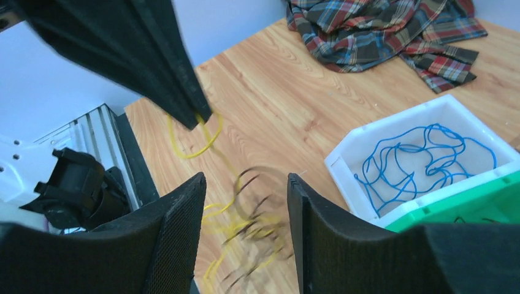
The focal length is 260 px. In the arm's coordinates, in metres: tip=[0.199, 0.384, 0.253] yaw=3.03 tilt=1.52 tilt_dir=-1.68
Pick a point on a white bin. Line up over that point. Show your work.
White bin: pixel (443, 111)
Where the gripper would land: (289, 272)
Gap right in the picture: about 0.225 m
Gap up in the picture: about 0.173 m
Picture right, in the arm's axes = (cos(yaw), sin(yaw)) = (cos(3.03), sin(3.03)) = (-0.994, 0.111)
Picture up, in the arm's axes = (-sin(yaw), cos(yaw)) = (-0.111, -0.994)
Move = gap right * picture right + gap up * picture up = 0.225 * (-0.994, 0.111) + 0.173 * (-0.111, -0.994) = (-0.243, -0.147) m
New position = tip + move = (0.199, 0.384) + (-0.243, -0.147) = (-0.044, 0.237) m
Length of the move = sqrt((-0.243)^2 + (-0.147)^2) = 0.284 m
Already lined up (within 0.02 m)? 0.284 >= 0.02, so no
